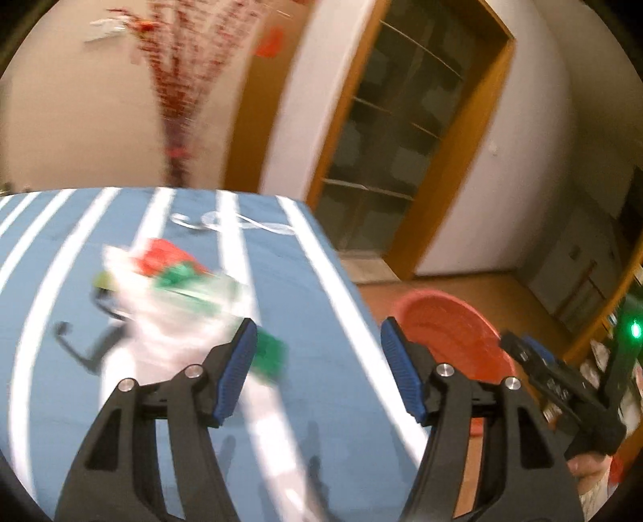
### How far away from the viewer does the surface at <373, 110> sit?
Measured from the camera, the surface at <373, 110> is 1.18 metres away.

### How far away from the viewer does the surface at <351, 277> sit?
Measured from the camera, the surface at <351, 277> is 1.69 metres away.

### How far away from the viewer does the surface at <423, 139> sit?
Measured from the camera, the surface at <423, 139> is 1.41 metres away.

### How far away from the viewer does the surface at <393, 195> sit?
Measured from the camera, the surface at <393, 195> is 1.65 metres away.

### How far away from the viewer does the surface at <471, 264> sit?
Measured from the camera, the surface at <471, 264> is 2.23 metres away.

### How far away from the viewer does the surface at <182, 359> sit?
Measured from the camera, the surface at <182, 359> is 0.13 metres away.

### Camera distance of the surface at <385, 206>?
From the viewpoint of this photo, the surface at <385, 206> is 1.68 metres away.

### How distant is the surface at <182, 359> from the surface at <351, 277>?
Taking depth into account, the surface at <351, 277> and the surface at <182, 359> are 1.60 metres apart.

